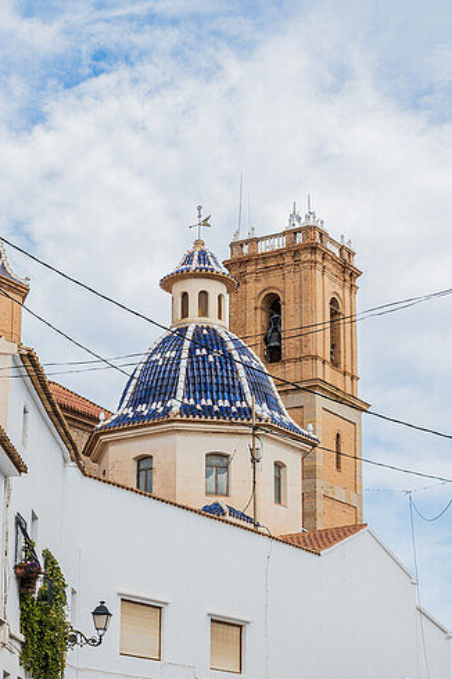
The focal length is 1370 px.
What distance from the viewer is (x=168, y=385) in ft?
141

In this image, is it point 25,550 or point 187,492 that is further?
point 187,492

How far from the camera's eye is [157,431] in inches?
1628

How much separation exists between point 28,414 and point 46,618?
12.6ft

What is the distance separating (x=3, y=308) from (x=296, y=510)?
537 inches

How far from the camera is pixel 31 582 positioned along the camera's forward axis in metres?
24.6

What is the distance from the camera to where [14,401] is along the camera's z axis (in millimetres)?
24263

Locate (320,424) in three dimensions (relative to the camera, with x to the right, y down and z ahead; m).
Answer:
(4.01, 3.58, 57.97)

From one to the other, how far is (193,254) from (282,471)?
377 inches

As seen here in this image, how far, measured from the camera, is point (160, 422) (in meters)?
41.2

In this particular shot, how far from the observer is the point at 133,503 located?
101 ft

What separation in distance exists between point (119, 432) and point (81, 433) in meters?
5.33

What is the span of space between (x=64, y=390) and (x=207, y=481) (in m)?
10.5

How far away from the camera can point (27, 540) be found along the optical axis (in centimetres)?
2464

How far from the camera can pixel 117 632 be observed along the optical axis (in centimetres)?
2923

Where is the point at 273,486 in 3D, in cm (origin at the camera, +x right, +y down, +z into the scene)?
(145, 445, 4146)

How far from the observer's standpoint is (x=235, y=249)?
64819mm

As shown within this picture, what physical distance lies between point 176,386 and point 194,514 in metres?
10.8

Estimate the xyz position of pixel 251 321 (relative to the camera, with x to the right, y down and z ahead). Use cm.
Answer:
(115, -79, 6270)
